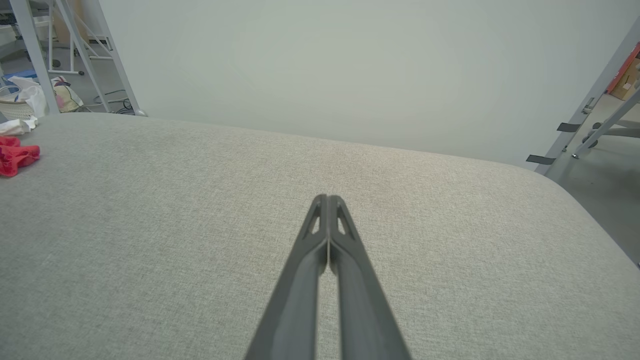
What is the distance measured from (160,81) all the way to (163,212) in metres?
0.604

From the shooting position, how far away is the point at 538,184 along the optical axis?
400 mm

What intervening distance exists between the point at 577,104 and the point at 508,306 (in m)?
0.569

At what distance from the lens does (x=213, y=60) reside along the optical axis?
630 millimetres

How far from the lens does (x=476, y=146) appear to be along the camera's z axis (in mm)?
625

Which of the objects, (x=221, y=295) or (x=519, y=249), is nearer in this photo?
(x=221, y=295)

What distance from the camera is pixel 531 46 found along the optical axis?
0.473m

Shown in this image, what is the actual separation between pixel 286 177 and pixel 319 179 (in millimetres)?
47

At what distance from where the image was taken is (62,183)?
30.9 centimetres

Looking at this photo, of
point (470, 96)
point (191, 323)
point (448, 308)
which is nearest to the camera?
point (191, 323)

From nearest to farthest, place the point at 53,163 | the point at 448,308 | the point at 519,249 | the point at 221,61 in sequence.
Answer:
the point at 448,308 → the point at 519,249 → the point at 53,163 → the point at 221,61

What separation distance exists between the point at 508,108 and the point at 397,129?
251 millimetres

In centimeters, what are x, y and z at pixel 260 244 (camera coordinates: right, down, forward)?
(-6.2, 6.8, 25.5)

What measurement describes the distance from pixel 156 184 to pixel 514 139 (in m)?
0.756

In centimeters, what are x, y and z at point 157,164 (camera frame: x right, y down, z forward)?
(-23.4, -2.1, 35.1)

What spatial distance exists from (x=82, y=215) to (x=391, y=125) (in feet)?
2.018

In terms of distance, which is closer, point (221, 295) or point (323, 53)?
point (221, 295)

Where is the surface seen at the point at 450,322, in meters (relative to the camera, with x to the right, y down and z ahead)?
(0.114, 0.125, 0.209)

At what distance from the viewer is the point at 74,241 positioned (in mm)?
245

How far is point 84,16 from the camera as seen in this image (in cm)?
221.5

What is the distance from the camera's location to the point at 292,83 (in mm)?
623

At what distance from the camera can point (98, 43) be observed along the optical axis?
221.1cm

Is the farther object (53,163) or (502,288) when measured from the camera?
(53,163)
